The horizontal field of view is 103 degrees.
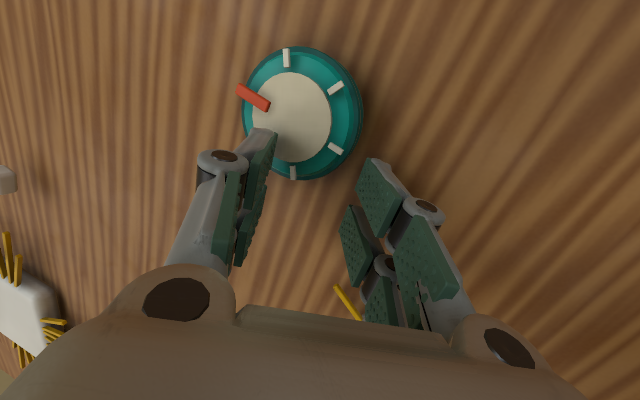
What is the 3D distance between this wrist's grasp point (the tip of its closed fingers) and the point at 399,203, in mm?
46

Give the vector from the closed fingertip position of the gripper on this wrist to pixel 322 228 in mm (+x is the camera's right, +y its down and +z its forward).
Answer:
(6, 19, 49)

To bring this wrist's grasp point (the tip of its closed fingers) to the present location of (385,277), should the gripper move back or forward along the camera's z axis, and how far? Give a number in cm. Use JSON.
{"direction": "back", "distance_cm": 2.7}

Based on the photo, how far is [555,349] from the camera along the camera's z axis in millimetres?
154

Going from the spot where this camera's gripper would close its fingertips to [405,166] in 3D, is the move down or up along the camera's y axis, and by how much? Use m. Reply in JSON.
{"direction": "up", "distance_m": 0.020}

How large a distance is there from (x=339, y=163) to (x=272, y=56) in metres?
0.064

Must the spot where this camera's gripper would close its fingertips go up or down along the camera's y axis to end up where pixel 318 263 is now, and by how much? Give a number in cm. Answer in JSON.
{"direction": "down", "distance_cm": 4.6}

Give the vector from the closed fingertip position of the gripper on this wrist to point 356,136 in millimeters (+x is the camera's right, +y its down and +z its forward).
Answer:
(23, -33, 2)

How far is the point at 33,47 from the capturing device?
8.21 inches

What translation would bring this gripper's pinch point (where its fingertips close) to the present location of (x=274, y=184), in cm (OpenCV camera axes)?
(-2.8, -1.2, 4.9)

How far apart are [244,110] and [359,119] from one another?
6.4cm

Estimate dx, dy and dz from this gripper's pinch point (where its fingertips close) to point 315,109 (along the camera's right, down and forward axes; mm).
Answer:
(2, -45, -6)

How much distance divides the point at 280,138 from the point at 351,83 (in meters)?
0.045

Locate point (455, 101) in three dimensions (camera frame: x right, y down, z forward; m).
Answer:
(0.068, -0.050, 0.128)

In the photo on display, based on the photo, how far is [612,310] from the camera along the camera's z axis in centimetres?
13.7

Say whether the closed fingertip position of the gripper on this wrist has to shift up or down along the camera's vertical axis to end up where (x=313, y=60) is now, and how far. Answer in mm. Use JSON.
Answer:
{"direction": "up", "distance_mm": 67}

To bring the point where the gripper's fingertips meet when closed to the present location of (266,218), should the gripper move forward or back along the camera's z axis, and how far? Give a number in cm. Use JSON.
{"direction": "forward", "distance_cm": 6.2}

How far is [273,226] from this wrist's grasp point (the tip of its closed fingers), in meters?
0.072

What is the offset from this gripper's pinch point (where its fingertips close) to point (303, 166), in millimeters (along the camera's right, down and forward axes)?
(-5, -19, 11)

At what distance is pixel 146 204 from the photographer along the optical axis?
22.8 centimetres
